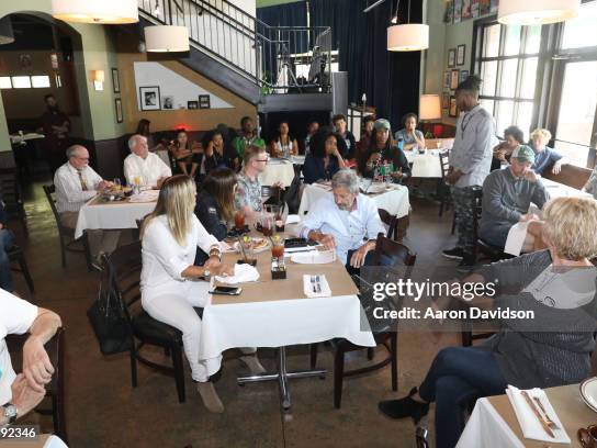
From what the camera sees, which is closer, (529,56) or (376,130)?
(376,130)

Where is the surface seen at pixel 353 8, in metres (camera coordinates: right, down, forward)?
(1.44, -5.62, 12.40)

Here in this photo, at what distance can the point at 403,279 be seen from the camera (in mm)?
2891

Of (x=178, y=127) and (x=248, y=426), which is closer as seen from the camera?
(x=248, y=426)

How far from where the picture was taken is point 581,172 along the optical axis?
579cm

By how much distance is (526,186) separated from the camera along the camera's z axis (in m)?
4.03

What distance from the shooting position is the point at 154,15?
8.46 m

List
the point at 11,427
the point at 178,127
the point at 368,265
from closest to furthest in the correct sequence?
the point at 11,427
the point at 368,265
the point at 178,127

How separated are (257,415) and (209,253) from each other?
39.8 inches

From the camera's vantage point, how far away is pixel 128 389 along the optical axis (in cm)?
306

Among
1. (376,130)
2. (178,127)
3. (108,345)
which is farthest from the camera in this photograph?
(178,127)

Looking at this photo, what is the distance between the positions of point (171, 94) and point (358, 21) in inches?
218

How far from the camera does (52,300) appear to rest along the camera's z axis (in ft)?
14.0

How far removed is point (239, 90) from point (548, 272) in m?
7.26

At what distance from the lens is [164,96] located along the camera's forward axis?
9.81m

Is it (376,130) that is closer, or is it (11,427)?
(11,427)

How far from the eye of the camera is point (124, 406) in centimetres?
289

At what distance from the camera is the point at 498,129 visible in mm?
8640

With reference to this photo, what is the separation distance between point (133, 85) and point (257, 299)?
864cm

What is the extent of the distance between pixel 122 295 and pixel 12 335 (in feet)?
1.97

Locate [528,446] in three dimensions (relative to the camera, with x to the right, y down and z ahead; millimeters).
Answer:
(710, 687, 1468)

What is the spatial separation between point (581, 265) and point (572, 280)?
0.07 m

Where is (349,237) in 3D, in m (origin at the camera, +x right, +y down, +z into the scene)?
(0.37, 0.10, 3.46)
